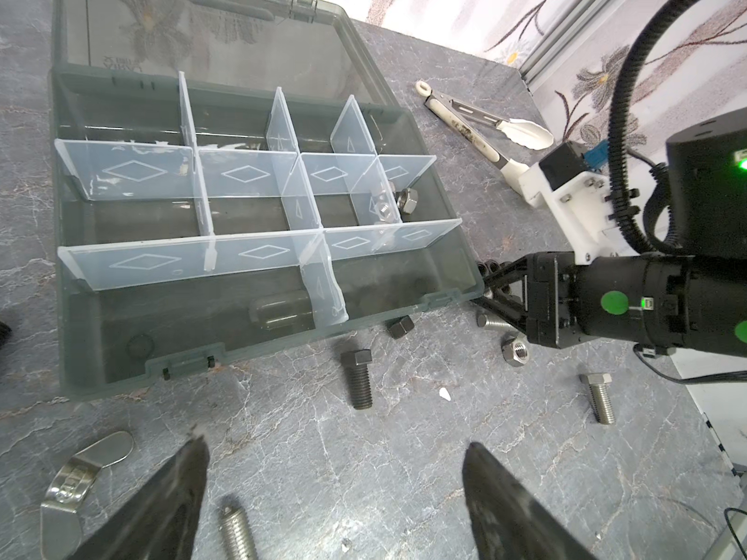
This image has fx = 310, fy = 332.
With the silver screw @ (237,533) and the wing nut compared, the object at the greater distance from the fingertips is the wing nut.
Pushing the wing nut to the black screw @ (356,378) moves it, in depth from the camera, farther
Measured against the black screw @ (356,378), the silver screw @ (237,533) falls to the left in the image.
